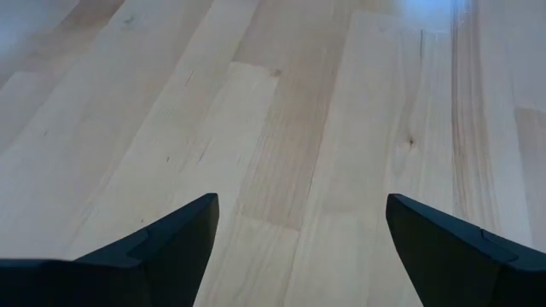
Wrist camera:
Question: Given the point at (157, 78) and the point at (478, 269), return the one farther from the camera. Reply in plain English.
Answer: The point at (157, 78) is deeper.

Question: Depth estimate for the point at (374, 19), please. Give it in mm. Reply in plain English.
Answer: Depth: 265 millimeters.

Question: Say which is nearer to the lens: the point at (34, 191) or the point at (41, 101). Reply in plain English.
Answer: Closer: the point at (34, 191)

